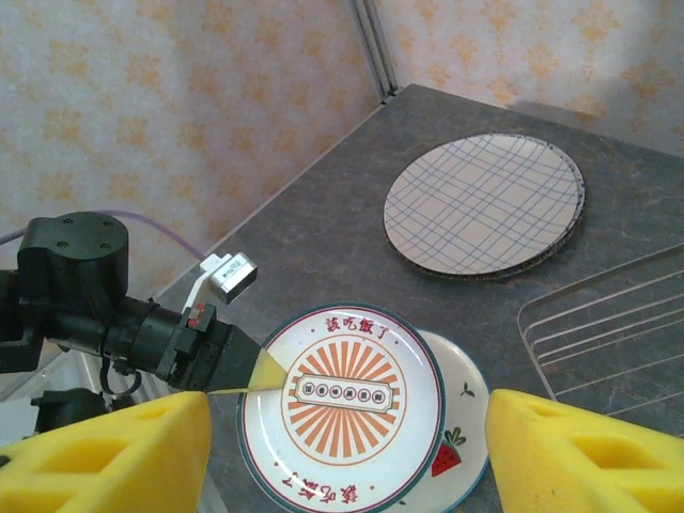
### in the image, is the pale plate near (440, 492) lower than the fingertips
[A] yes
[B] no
[A] yes

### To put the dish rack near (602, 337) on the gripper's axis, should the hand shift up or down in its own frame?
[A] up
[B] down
[B] down

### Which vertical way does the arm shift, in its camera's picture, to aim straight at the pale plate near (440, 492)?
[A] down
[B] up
[A] down

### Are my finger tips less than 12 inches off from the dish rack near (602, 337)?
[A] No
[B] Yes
[A] No

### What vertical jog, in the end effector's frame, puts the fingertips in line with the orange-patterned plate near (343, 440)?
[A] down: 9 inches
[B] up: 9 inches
[A] down: 9 inches

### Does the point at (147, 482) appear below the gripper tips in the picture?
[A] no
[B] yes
[B] yes

